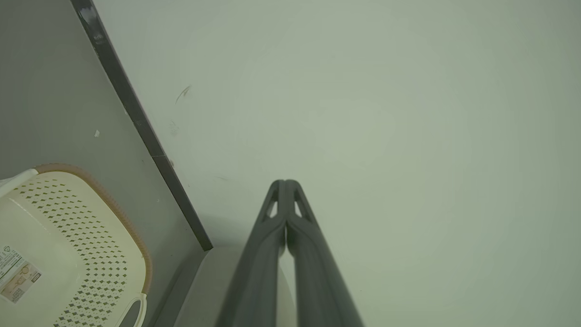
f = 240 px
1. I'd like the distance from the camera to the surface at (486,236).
0.707 metres
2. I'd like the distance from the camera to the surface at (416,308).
0.986 metres
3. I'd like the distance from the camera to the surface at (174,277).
0.777 metres
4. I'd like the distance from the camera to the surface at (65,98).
0.484 metres
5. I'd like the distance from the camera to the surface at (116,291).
0.448 metres
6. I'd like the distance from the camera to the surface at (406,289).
0.919 metres
